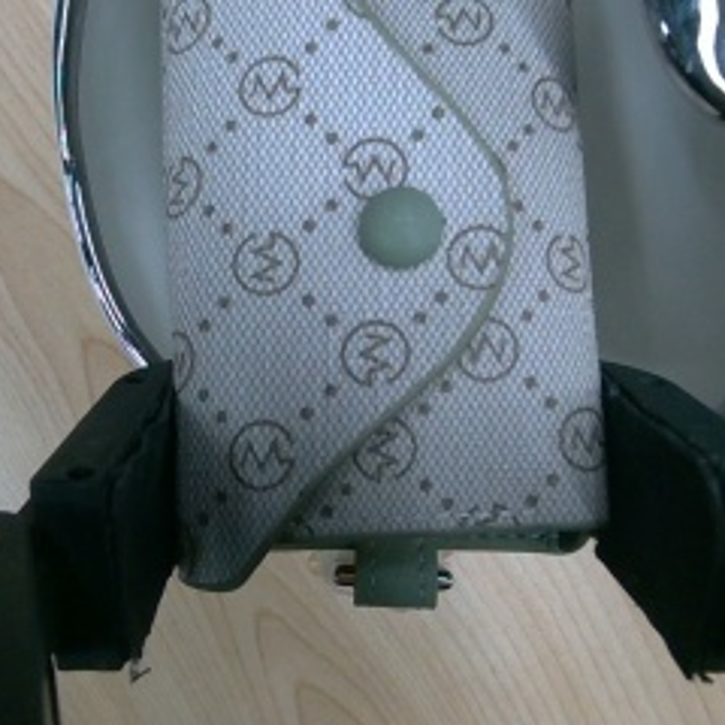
In this picture, how far from the camera is the snap button?
(A) 8.0 cm
(B) 3.8 cm
Answer: A
How wide is the snap button, for grasping purposes?
(A) 2.1 cm
(B) 4.4 cm
(C) 1.0 cm
Answer: C
Depth to the small grey patterned pouch, please.
(A) 8.0 cm
(B) 27.2 cm
(C) 50.0 cm
(D) 14.8 cm
Answer: A
